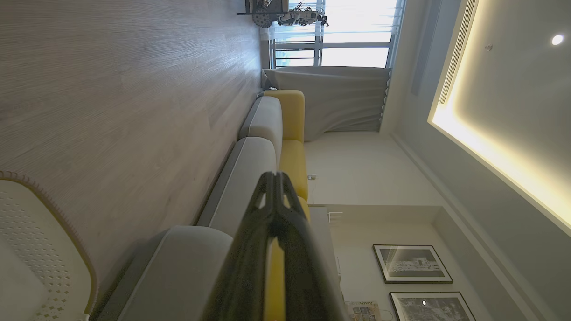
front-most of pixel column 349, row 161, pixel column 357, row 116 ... pixel column 349, row 161
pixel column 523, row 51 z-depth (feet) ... 6.3
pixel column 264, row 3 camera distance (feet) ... 8.6
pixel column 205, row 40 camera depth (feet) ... 4.0
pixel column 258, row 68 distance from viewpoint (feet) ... 9.8
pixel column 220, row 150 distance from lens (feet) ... 5.0
